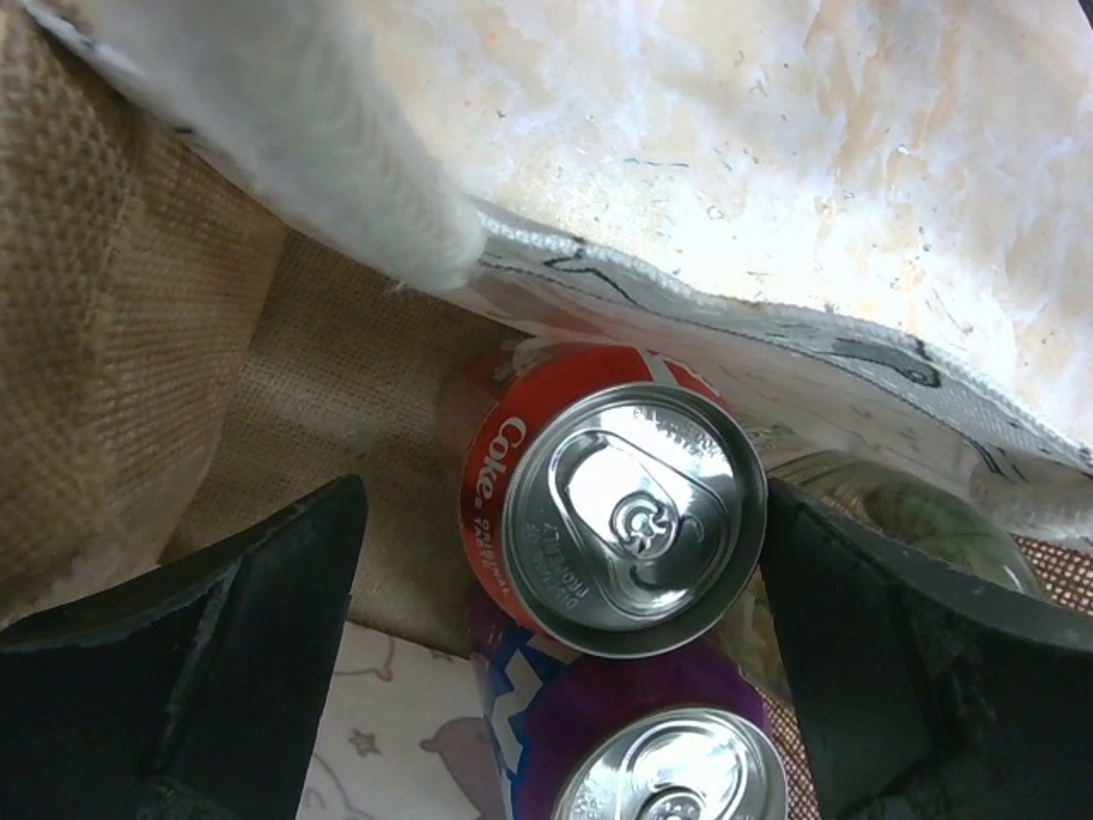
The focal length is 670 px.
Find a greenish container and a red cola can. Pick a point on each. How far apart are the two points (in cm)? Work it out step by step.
Greenish container: pixel (888, 513), depth ~ 14.0 cm
Red cola can: pixel (624, 513), depth ~ 12.6 cm
Offset across the image ~ 5.8 cm
Depth offset = 14.0 - 12.6 = 1.4 cm
Distance = sqrt(offset across the image**2 + depth offset**2) = sqrt(5.8**2 + 1.4**2) = 6.0 cm
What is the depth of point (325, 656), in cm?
12.6
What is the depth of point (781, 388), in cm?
16.0
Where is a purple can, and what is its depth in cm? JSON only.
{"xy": [666, 778], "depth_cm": 13.8}
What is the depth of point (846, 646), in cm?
10.0
